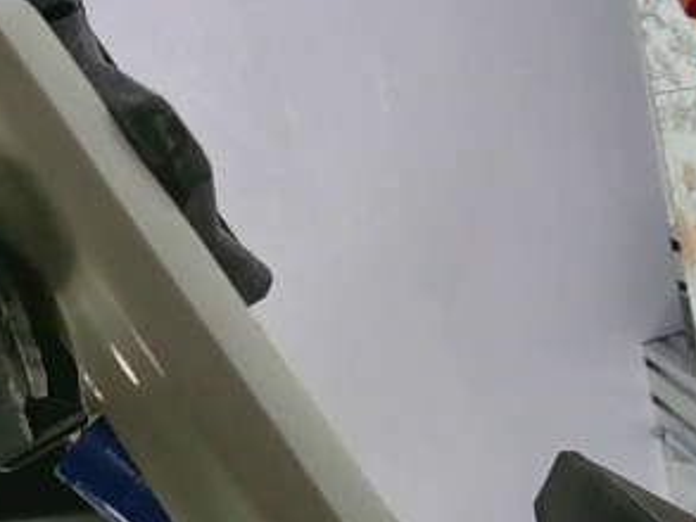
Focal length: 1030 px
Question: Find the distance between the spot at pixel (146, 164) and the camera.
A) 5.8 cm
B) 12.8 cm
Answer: B) 12.8 cm

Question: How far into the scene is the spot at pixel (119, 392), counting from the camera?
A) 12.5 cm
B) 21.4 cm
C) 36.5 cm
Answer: A) 12.5 cm

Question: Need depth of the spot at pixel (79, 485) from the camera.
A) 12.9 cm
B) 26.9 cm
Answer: A) 12.9 cm

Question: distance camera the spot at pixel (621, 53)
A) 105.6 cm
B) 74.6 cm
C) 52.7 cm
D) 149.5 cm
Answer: B) 74.6 cm

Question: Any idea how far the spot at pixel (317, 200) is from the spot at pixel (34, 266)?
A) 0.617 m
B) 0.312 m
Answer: A) 0.617 m

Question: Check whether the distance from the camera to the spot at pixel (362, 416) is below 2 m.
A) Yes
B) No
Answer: A) Yes

